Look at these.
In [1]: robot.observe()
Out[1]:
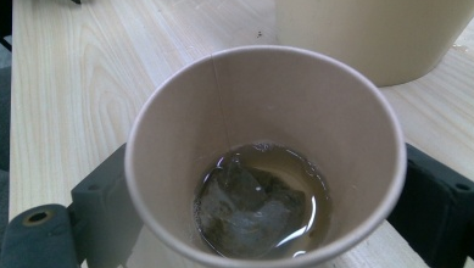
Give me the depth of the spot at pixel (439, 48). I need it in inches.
6.8

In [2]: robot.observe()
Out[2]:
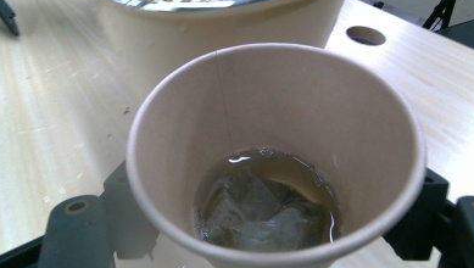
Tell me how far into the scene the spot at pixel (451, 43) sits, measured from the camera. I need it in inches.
13.0

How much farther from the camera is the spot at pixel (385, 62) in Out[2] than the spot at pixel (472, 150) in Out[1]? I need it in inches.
5.8

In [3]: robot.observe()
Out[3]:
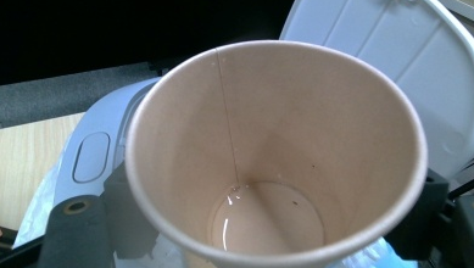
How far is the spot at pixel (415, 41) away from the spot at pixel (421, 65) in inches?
0.5

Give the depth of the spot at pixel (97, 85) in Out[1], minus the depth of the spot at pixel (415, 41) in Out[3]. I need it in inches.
3.8

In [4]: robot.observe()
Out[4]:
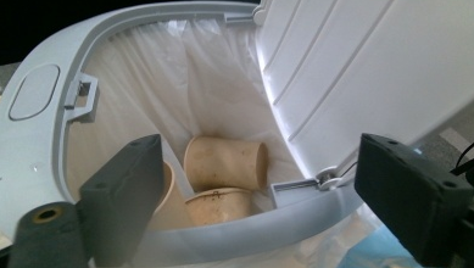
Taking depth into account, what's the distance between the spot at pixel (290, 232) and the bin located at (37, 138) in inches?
4.9

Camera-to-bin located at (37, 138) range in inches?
4.9

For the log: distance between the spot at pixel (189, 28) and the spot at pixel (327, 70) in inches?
5.0

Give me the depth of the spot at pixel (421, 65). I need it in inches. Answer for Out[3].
4.6

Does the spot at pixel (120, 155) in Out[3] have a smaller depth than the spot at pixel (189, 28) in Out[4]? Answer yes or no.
yes

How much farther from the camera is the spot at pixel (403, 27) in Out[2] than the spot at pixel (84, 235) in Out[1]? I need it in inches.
11.6

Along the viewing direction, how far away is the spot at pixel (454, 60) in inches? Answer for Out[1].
7.8

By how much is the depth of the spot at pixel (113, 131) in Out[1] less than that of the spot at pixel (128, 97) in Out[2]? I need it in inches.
2.6

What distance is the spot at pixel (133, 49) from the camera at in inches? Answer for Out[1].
9.6

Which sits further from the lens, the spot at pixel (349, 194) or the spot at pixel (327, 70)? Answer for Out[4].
spot at pixel (327, 70)

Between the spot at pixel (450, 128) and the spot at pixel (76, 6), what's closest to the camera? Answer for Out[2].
spot at pixel (450, 128)

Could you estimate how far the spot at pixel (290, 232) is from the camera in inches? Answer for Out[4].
4.3

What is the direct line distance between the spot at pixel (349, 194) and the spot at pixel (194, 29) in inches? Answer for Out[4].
7.0

